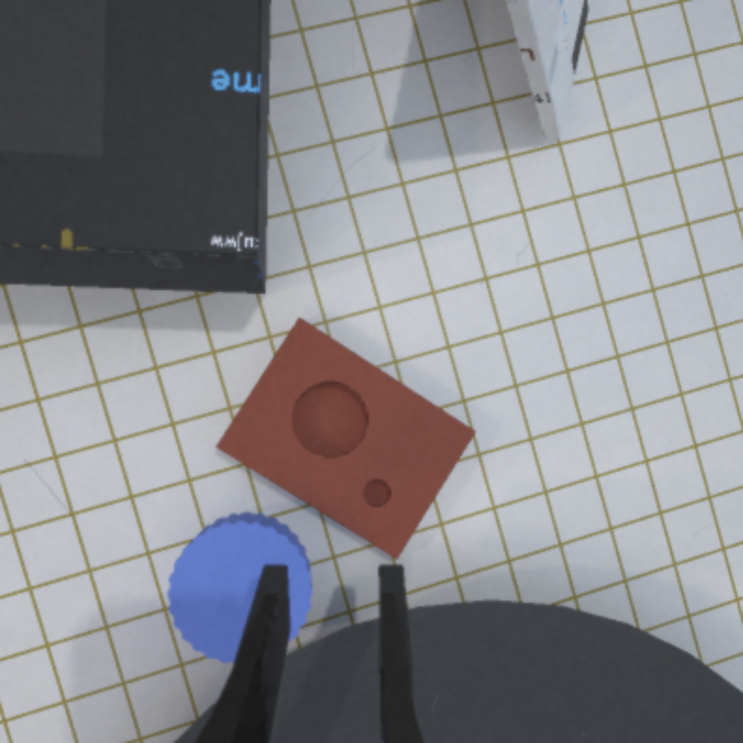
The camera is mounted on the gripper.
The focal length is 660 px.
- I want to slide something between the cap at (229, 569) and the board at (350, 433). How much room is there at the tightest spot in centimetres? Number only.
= 1
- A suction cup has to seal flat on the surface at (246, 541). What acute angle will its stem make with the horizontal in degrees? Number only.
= 90
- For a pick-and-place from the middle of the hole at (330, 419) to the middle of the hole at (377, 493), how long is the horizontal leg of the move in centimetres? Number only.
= 3
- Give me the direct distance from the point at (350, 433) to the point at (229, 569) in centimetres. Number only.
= 6
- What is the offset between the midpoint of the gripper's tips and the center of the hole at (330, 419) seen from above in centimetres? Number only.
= 5
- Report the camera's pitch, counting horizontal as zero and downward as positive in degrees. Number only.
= 82
